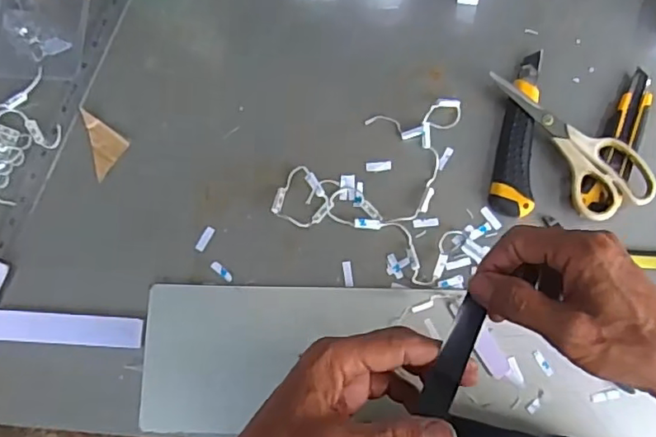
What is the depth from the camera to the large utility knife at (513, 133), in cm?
57.6
